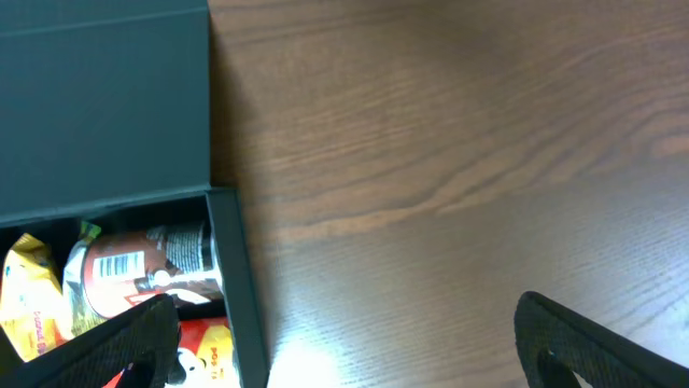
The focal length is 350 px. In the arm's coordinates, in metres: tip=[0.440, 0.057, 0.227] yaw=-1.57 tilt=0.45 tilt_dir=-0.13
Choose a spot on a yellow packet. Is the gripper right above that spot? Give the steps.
Yellow packet: at (32, 305)
Where the gripper would land: (326, 233)
Error right in the image: about -0.225 m
Error up in the image: about -0.052 m
Image right, in the arm's axes = (cos(yaw), sin(yaw)) = (cos(-1.57), sin(-1.57)) = (0.001, -1.000)
Image up, in the arm's axes = (-sin(yaw), cos(yaw)) = (1.000, 0.001)
Move = error right * image right + error up * image up = -0.225 * (0.001, -1.000) + (-0.052) * (1.000, 0.001) = (-0.052, 0.225) m
Goal = tip + move = (0.440, 0.057) + (-0.052, 0.225) = (0.388, 0.282) m
Distance to move = sqrt((-0.052)^2 + 0.225^2) = 0.231 m
Lined up (within 0.02 m)? 0.231 >= 0.02, so no
